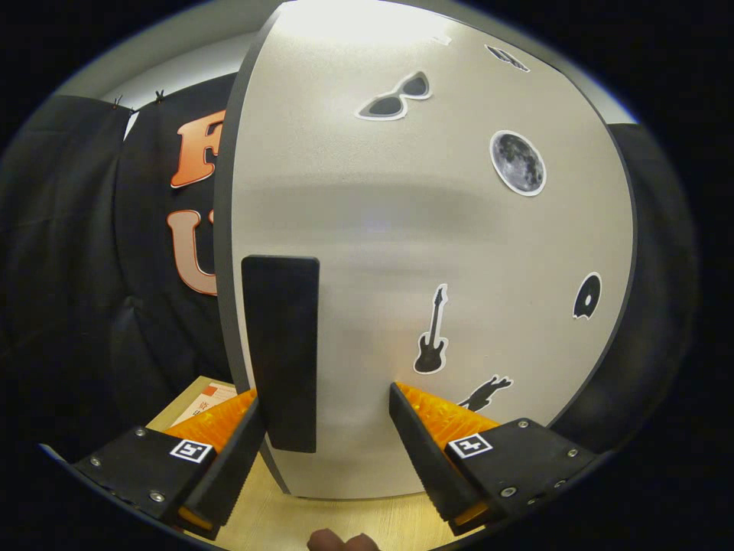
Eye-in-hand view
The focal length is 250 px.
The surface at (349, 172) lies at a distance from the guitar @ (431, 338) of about 11.6 cm.
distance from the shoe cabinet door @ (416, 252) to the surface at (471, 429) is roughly 10.5 cm
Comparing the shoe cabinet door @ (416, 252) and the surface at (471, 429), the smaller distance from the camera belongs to the surface at (471, 429).
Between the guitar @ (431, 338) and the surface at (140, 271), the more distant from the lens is the surface at (140, 271).
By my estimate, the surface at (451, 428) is 9.0 cm from the camera.
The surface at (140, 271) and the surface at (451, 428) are 96.0 cm apart.
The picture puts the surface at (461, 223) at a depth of 13.1 cm.
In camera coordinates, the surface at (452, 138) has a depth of 12.1 cm.
